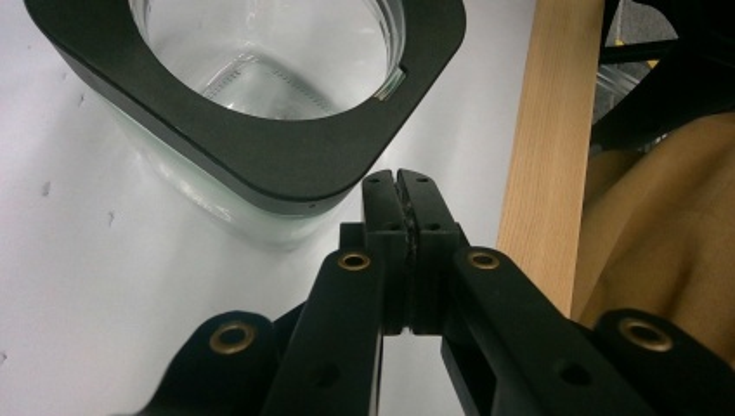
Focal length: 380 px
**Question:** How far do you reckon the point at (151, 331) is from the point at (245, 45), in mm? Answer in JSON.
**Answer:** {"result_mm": 121}

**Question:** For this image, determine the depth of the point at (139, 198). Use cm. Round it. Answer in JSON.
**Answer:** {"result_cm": 14}

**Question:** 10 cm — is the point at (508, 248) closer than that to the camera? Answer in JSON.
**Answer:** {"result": false}

